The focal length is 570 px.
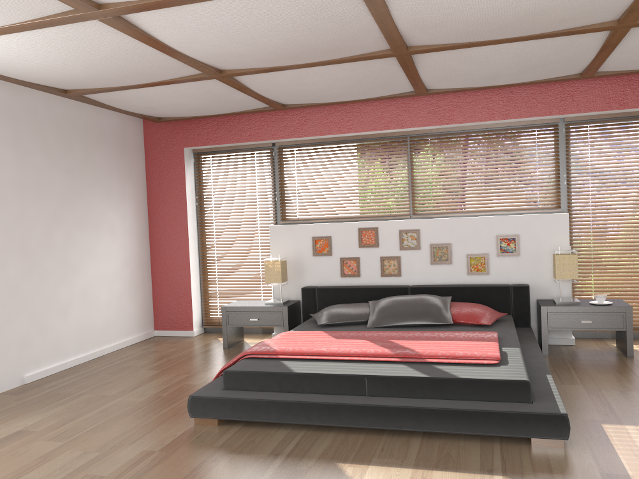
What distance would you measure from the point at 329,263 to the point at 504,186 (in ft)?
6.17

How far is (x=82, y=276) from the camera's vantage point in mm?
5356

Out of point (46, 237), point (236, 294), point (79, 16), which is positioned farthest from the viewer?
point (236, 294)

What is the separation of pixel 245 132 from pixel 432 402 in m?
3.83

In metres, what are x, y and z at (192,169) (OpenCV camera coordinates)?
(-1.44, -0.79, 6.44)

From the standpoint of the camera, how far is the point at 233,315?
18.4 feet

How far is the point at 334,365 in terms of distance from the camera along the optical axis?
3.58 m

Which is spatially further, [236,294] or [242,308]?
[236,294]

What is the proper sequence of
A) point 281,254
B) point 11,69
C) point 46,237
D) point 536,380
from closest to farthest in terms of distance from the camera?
1. point 536,380
2. point 11,69
3. point 46,237
4. point 281,254

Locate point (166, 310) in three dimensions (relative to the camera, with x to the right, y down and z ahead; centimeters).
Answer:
(-174, 80, 642)

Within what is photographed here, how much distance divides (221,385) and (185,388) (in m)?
0.77

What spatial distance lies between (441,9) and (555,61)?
160 cm

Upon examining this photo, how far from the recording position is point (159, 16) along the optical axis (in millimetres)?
3063

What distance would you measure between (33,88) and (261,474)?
345 cm

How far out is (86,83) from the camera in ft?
14.0

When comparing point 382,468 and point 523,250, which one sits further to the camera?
point 523,250

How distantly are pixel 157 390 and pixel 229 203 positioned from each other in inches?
101

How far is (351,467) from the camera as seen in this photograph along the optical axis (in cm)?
281

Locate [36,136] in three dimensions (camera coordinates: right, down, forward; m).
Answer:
(-2.43, -0.88, 4.86)

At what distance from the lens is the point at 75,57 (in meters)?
3.58

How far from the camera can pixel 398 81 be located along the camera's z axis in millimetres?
4693

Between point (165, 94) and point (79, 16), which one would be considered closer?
point (79, 16)

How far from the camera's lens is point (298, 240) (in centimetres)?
583
